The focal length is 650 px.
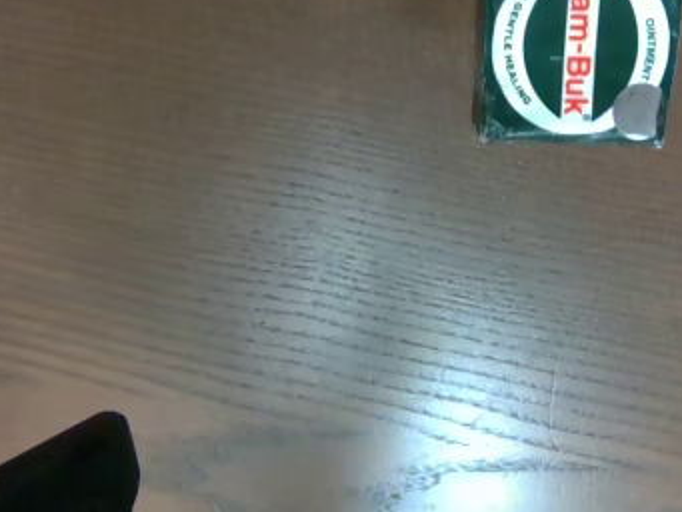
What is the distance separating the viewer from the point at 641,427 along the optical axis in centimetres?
25.3

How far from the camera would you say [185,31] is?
235 mm

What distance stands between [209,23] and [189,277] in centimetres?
9.7

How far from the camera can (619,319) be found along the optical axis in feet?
0.79

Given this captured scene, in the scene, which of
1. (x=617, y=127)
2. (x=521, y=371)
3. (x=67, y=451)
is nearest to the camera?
(x=67, y=451)

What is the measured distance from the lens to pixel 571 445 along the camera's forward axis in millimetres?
262

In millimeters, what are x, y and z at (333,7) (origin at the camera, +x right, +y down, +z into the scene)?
(-2, -86, 223)

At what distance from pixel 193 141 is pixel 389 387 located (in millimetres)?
122

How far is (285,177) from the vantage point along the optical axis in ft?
0.81

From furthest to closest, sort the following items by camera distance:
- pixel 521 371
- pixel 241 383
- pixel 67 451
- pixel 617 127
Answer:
pixel 241 383
pixel 521 371
pixel 617 127
pixel 67 451

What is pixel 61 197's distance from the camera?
10.45 inches

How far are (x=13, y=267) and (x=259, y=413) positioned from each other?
0.11m

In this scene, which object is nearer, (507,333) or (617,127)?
(617,127)

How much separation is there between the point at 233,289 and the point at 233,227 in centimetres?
2.5

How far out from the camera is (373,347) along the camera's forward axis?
263 millimetres

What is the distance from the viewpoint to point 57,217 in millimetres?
268

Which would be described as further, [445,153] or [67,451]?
[445,153]

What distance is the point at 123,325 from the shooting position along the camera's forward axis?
279 millimetres

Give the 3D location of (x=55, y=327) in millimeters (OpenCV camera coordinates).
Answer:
(-114, 28, 285)

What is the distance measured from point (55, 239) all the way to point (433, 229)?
148mm

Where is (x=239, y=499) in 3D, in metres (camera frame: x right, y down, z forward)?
(-0.043, 0.106, 0.298)

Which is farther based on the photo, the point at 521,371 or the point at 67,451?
the point at 521,371

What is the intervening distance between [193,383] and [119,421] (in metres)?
0.18
